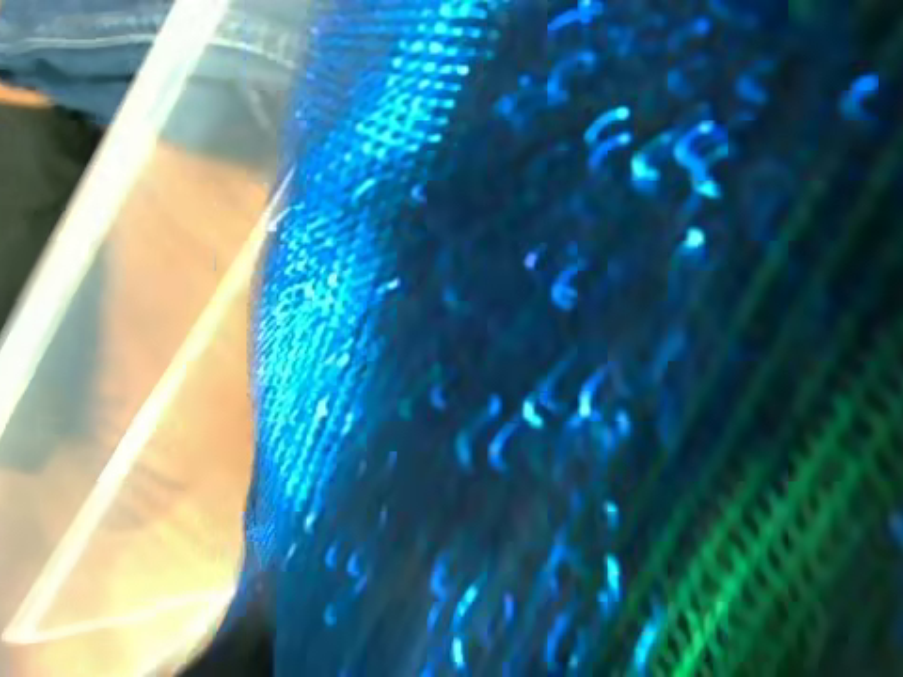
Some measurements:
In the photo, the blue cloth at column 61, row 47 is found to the left of the gripper.
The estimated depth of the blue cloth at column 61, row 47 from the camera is 238 mm.
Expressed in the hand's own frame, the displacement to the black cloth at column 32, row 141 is 206 mm left, 32 mm up and 258 mm forward.
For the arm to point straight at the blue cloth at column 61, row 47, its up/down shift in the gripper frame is 76 mm up.
